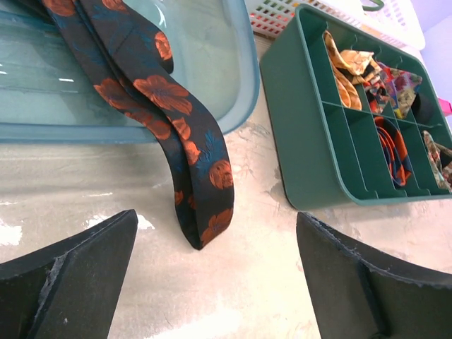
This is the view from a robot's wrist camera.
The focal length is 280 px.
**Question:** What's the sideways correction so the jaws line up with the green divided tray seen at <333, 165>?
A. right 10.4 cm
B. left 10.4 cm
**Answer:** A. right 10.4 cm

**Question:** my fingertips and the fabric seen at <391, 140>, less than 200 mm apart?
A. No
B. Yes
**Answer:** A. No

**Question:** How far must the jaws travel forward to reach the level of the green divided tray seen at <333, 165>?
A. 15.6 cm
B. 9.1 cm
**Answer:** B. 9.1 cm

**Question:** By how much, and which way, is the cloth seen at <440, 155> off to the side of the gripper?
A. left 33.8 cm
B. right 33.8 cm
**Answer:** B. right 33.8 cm

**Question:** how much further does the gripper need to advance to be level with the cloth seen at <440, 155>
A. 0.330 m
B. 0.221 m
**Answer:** B. 0.221 m

